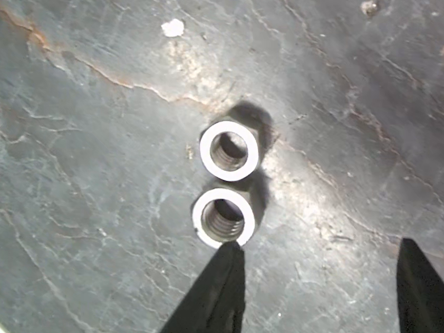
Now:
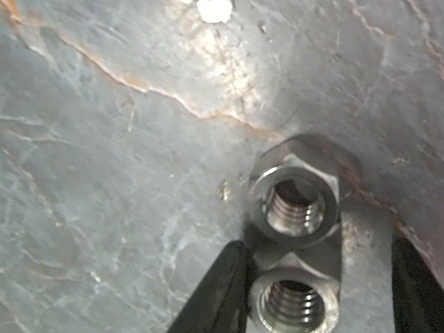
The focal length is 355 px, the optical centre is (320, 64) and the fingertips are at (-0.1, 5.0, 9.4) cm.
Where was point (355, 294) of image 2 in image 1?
[287, 220]
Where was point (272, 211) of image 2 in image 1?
[217, 159]
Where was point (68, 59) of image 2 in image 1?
[80, 71]
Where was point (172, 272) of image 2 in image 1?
[157, 221]
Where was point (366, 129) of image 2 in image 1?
[277, 97]
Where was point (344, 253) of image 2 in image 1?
[273, 189]
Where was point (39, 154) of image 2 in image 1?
[62, 140]
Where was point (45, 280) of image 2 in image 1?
[66, 240]
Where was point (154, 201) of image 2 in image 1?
[141, 166]
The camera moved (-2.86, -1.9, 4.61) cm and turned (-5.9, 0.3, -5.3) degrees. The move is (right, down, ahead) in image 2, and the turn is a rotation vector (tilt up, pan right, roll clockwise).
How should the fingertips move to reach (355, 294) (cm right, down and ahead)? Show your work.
In image 1: (287, 220)
Lens distortion: small
Corrected for the turn = (287, 220) rotated by (5.9, -0.3, 5.3) degrees = (274, 175)
Shift in y = 175 - 294 = -119 px
Pixels from centre = 175 - 64 = 111 px
Depth = (focal length · move down - pixels from centre · move ahead) / shift = (355 · (-1.9) - 111 · 4.61) / (-119) = (-674.5 - 511.71) / (-119) = -1186.21 / (-119) = 10.0 cm
Right of the camera ≈ 1.0 cm
Down from the camera ≈ 6.1 cm
From the fingertips = (right, down, depth) - fingertips = (1.0, 6.1, 10.0) - (-0.1, 5.0, 9.4) = (1.1, 1.1, 0.6) cm
Between the fingers? maybe
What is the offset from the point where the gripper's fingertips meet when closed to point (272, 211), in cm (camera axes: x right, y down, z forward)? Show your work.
In image 1: (217, 159)
Lens distortion: small
Corrected for the turn = (217, 159) rotated by (5.9, -0.3, 5.3) degrees = (211, 111)
Shift in y = 111 - 211 = -100 px
Pixels from centre = 111 - 64 = 47 px
Depth = (focal length · move down - pixels from centre · move ahead) / shift = (355 · (-1.9) - 47 · 4.61) / (-100) = (-674.5 - 216.67) / (-100) = -891.17 / (-100) = 8.9 cm
Right of the camera ≈ -1.2 cm
Down from the camera ≈ 3.4 cm
From the fingertips = (right, down, depth) - fingertips = (-1.2, 3.4, 8.9) - (-0.1, 5.0, 9.4) = (-1.1, -1.6, -0.5) cm
Between the fingers? maybe
